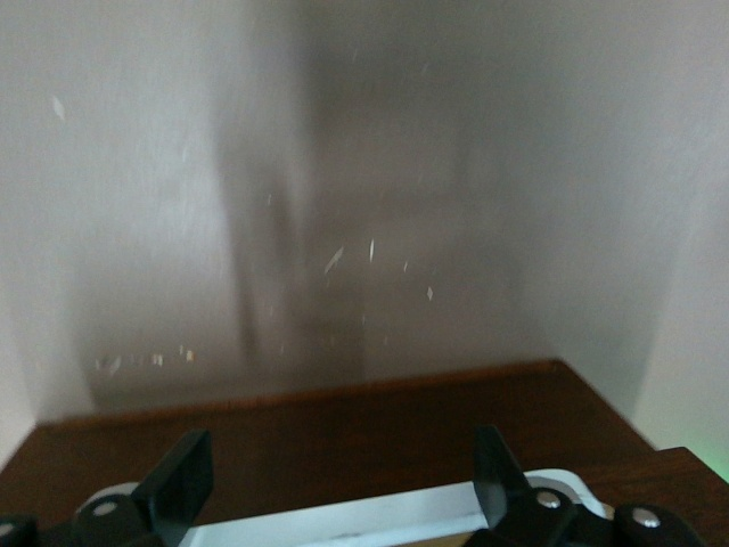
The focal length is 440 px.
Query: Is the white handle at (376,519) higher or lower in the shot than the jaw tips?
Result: lower
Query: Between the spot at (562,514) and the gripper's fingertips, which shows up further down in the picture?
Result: the spot at (562,514)
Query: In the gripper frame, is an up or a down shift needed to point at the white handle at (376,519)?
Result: down
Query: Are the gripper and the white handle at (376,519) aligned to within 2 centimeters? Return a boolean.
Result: false
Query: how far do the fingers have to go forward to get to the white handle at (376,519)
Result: 2.0 centimeters
